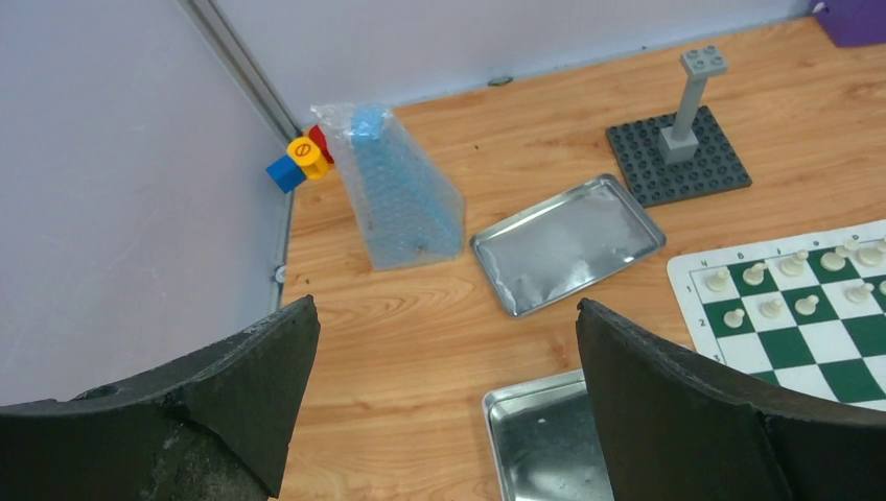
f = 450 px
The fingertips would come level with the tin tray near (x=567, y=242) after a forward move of 10 inches.
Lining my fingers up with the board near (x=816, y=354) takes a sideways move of 13 inches to the right.
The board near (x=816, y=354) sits 16 inches from the camera.
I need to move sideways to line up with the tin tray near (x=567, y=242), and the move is 5 inches to the right.
